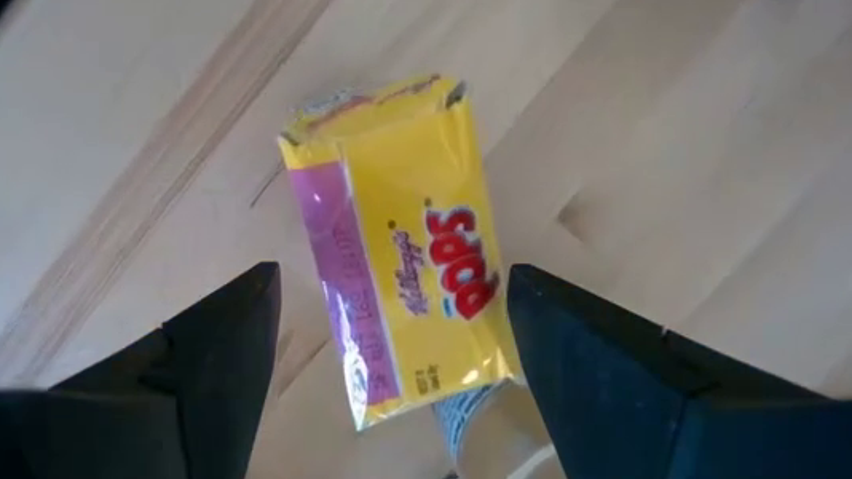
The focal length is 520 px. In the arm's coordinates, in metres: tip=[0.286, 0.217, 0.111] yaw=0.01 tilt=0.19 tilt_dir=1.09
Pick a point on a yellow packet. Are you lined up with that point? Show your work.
Yellow packet: pixel (380, 147)
Going straight down, the gripper lands at: (402, 286)
Error right in the picture ≈ -0.005 m
Error up in the picture ≈ 0.029 m
Picture right, in the arm's axes = (cos(yaw), sin(yaw)) = (cos(0.01), sin(0.01)) = (1.000, 0.010)
Picture up, in the arm's axes = (-sin(yaw), cos(yaw)) = (-0.010, 1.000)
Move = error right × picture right + error up × picture up = -0.005 × (1.000, 0.010) + 0.029 × (-0.010, 1.000) = (-0.005, 0.029) m
Goal = tip + move = (0.286, 0.217) + (-0.005, 0.029) = (0.281, 0.246) m
Distance to move = √((-0.005)² + 0.029²) = 0.029 m
Lined up (within 0.02 m)? 0.029 ≥ 0.02, so no
